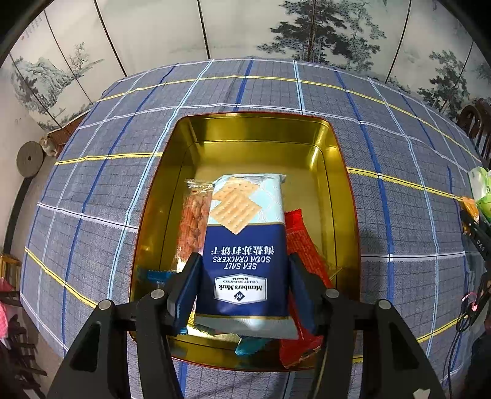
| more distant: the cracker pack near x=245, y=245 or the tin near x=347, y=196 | the tin |
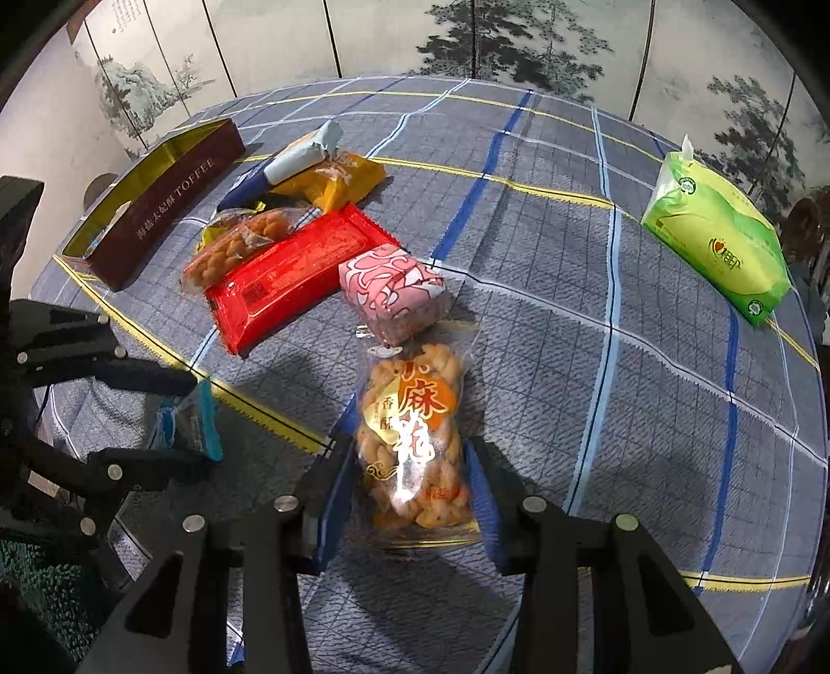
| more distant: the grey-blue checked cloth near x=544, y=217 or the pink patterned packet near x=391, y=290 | the grey-blue checked cloth |
